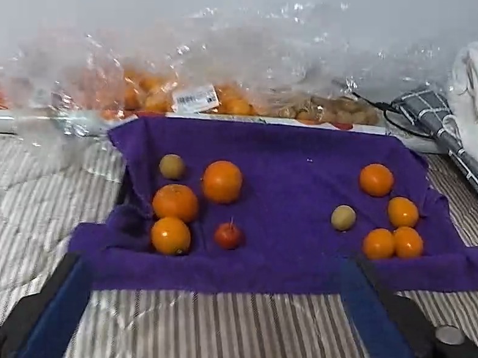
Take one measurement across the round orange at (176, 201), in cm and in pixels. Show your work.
Real size ≈ 4.2 cm
Edge pixels: (153, 198), (198, 205)
Size in pixels = √((198 - 153)² + (205 - 198)²) = 46 px
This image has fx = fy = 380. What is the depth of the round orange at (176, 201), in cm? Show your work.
Depth = focal length × real size / size in pixels = 380 × 4.2 / 46 = 34.7 cm
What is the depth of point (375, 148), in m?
0.44
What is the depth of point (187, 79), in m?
0.50
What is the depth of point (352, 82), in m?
0.49
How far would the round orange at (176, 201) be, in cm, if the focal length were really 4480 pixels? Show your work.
Depth = focal length × real size / size in pixels = 4480 × 4.2 / 46 = 409.0 cm
